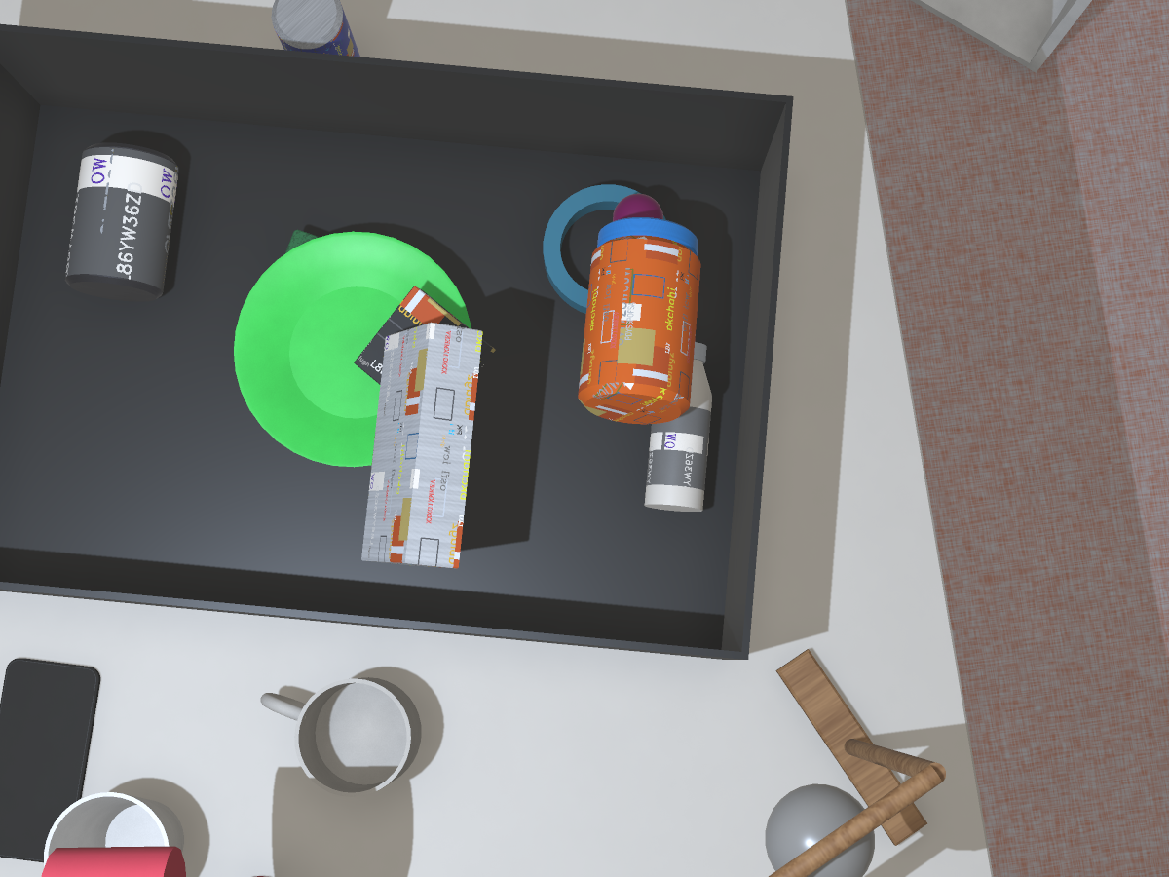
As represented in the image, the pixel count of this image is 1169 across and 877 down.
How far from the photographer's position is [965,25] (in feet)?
7.02

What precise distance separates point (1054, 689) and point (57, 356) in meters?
1.29

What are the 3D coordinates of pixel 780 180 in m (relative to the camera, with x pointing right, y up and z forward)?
(0.139, 0.182, 1.173)

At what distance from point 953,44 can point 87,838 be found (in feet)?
4.88

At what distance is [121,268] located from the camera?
1.26 m

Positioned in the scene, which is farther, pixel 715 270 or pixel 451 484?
pixel 715 270

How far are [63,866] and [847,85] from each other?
864 millimetres

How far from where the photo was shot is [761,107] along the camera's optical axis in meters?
1.20

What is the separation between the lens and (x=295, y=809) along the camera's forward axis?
4.203 ft

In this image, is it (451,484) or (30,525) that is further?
(30,525)

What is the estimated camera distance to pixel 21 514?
1308 millimetres

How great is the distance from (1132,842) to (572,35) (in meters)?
1.25

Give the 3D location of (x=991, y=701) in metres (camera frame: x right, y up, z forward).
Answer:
(0.501, -0.323, 2.039)

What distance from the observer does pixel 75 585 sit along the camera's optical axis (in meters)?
1.30

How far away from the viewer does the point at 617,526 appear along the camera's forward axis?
51.48 inches

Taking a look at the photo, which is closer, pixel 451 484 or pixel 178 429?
pixel 451 484

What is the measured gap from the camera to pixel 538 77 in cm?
118.3

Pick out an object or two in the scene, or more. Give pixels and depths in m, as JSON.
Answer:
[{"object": "box", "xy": [422, 446], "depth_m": 1.136}, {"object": "phone", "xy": [42, 748], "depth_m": 1.279}]
